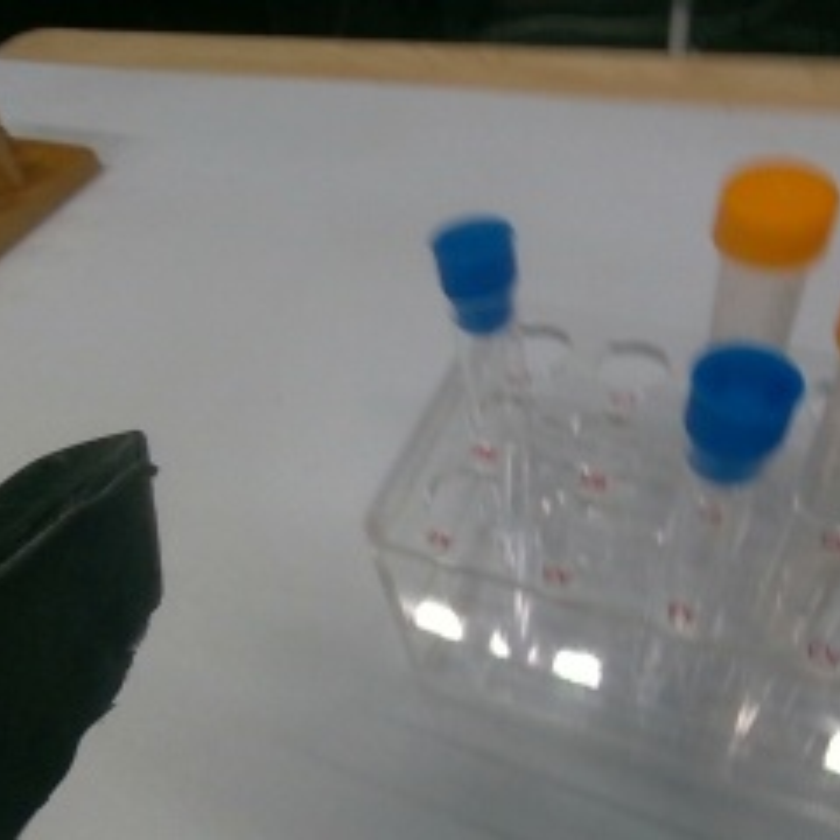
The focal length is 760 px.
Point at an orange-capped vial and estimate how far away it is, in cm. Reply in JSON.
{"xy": [778, 194], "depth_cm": 13.6}
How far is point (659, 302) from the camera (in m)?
0.298
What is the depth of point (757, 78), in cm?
44.1
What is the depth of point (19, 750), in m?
0.062
